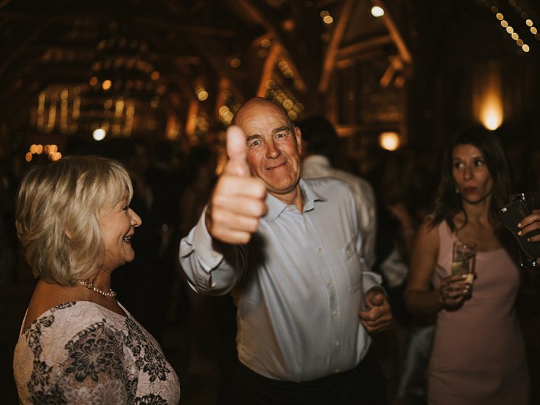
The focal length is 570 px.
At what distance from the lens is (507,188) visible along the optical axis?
7.96ft

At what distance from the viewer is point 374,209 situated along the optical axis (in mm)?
3586

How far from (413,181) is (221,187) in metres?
5.75

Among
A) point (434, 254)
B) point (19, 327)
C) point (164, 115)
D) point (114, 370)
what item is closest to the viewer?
point (114, 370)

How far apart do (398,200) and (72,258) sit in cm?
314

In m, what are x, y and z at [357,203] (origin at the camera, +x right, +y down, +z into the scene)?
(0.52, 0.01, 3.41)

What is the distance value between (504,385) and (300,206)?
109 centimetres

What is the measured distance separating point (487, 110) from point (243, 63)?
10.0m

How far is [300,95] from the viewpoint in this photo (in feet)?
45.7

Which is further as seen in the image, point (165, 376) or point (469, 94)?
point (469, 94)

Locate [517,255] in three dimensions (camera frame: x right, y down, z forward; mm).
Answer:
(951, 203, 2177)

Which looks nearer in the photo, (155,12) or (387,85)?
(387,85)

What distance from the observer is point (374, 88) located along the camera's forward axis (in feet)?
40.6

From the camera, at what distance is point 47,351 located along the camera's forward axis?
1.37 metres

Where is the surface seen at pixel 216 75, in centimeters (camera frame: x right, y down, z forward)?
(-189, -452, 2031)

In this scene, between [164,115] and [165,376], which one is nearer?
[165,376]

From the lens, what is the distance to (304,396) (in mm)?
1946

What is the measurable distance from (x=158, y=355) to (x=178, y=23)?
15519 mm

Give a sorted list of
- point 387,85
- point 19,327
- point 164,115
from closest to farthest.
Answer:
point 19,327 → point 387,85 → point 164,115

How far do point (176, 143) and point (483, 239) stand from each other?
21197 millimetres

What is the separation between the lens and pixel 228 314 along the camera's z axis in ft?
11.3

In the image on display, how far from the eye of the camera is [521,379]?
7.57 feet

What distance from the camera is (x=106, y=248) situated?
5.16ft
